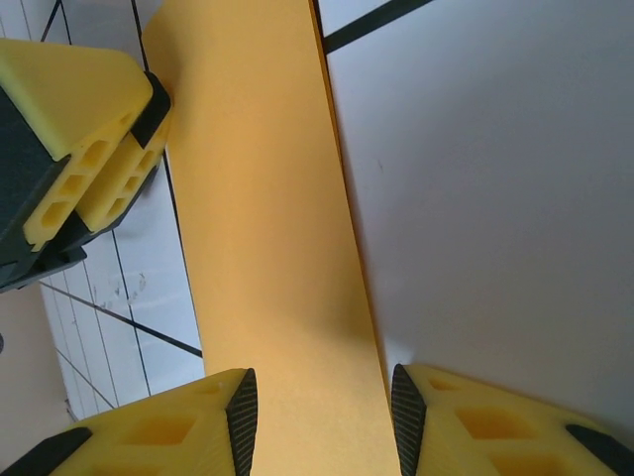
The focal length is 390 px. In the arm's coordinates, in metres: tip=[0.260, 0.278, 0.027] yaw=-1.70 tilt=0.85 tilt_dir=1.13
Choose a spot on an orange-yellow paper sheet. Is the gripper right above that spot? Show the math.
Orange-yellow paper sheet: pixel (280, 301)
Where the gripper would land: (368, 362)
Offset right in the image: about -0.035 m
Offset up in the image: about 0.007 m
Image right, in the arm's axes = (cos(yaw), sin(yaw)) = (cos(-1.70), sin(-1.70)) = (-0.129, -0.992)
Image up, in the arm's axes = (-sin(yaw), cos(yaw)) = (0.992, -0.129)
Move = offset right * image right + offset up * image up = -0.035 * (-0.129, -0.992) + 0.007 * (0.992, -0.129) = (0.011, 0.034) m
New position = tip + move = (0.260, 0.278) + (0.011, 0.034) = (0.271, 0.312) m
Length of the move = sqrt(0.011^2 + 0.034^2) = 0.036 m
Lined up (within 0.02 m)? 0.036 >= 0.02, so no
